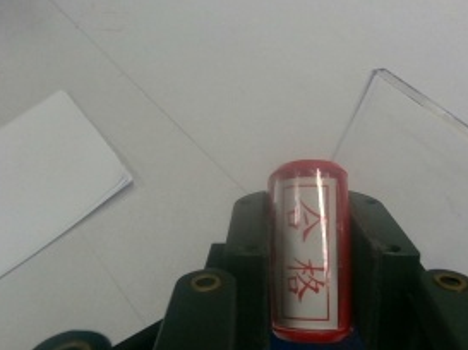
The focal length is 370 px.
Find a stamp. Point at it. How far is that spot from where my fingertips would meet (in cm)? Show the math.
Where the fingertips would meet: pixel (301, 223), depth ≈ 11.2 cm
Stamp: pixel (307, 249), depth ≈ 8.8 cm
Ahead = object depth - fingertip depth = 8.8 - 11.2 = -2.4 cm
Right of the fingertips ≈ 0.0 cm
Down from the fingertips ≈ 0.5 cm
Distance = √(ahead² + right² + down²) = √((-2.4)² + 0.0² + 0.5²) = 2.5 cm
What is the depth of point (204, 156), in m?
0.247
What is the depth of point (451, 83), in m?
0.267
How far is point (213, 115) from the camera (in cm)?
26.3
